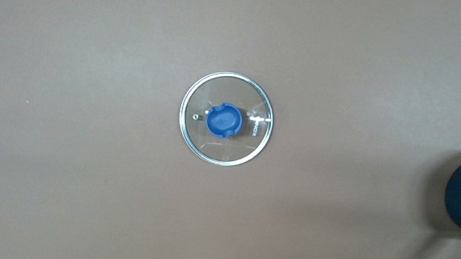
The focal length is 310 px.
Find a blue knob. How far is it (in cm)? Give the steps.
Location: (223, 121)
Edges: (207, 126), (241, 114)
Span in the image = sqrt((241 - 207)^2 + (126 - 114)^2) = 36 px
Real span ≈ 6.2 cm
Depth = focal length * real span / span in the image = 310 * 6.2 / 36 = 53.4 cm
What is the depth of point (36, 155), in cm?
60.7
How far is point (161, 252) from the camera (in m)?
0.64
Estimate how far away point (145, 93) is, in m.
0.58
